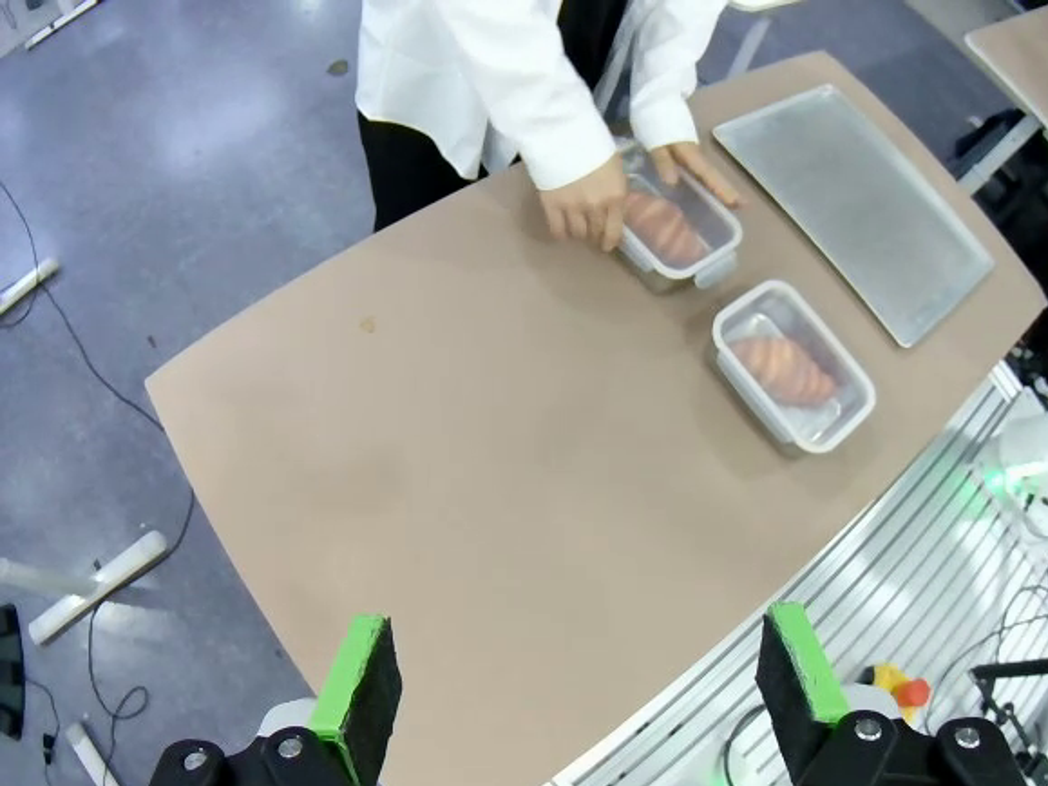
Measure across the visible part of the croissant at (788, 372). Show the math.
Physical span ≈ 10.7 cm
Edge pixels: (755, 339), (819, 403)
Apparent span = √((819 − 755)² + (403 − 339)²) = 91 px
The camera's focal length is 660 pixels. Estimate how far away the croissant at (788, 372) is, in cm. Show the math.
Depth = focal length × physical span / apparent span = 660 × 10.7 / 91 = 77.6 cm
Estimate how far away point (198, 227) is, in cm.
163.3
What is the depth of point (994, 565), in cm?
89.3
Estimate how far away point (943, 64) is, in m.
2.454
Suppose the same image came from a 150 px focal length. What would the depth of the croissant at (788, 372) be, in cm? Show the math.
Depth = focal length × physical span / apparent span = 150 × 10.7 / 91 = 17.6 cm
